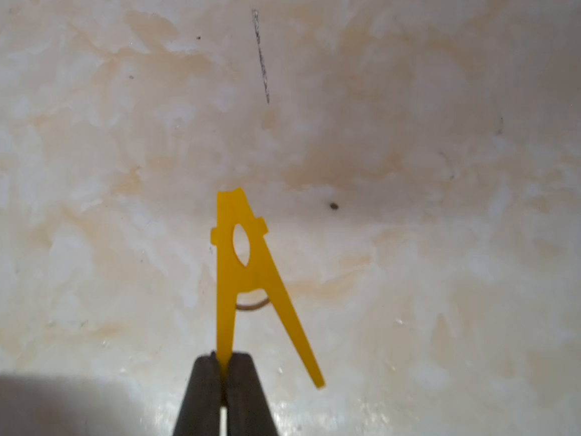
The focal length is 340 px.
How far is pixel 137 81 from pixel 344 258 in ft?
0.43

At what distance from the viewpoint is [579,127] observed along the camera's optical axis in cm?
17.4

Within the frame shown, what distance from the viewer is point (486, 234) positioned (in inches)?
6.87

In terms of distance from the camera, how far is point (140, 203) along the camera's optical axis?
0.16m

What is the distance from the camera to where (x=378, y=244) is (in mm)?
171

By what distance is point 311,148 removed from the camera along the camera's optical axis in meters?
0.17

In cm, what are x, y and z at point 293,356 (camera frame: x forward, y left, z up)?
(17.1, 0.1, -6.1)

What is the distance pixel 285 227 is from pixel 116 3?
0.447ft

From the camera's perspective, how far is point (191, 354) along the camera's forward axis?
6.57 inches

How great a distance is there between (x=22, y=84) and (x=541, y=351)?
0.906 ft

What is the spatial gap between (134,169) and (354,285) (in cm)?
12.0

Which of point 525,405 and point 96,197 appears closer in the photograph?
point 96,197

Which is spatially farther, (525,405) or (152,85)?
(525,405)

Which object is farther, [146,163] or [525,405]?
[525,405]

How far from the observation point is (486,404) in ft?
0.59

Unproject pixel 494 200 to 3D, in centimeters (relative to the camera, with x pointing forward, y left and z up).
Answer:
(17.4, -8.8, 0.8)

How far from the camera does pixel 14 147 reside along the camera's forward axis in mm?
150

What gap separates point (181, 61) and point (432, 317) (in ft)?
0.54

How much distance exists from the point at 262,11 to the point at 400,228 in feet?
0.38

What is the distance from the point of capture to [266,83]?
0.526 ft

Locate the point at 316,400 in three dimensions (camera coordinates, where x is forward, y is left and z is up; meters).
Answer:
(0.174, -0.010, -0.081)
